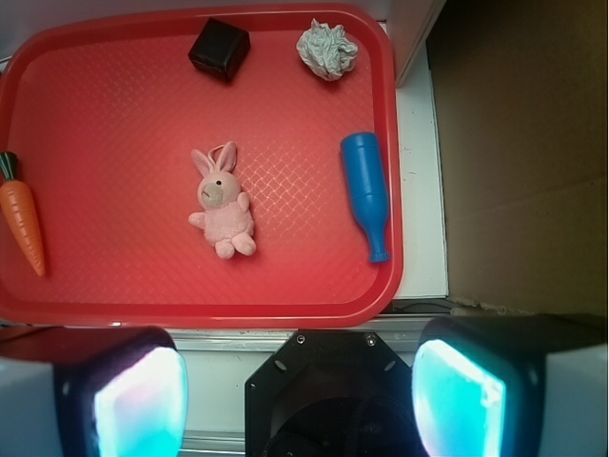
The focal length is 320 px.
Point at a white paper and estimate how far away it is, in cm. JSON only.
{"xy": [326, 49], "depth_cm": 26.8}
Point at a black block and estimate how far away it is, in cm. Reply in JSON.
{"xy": [219, 49], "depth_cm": 27.9}
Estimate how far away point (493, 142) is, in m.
0.203
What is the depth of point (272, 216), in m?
0.286
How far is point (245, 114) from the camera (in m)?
0.295
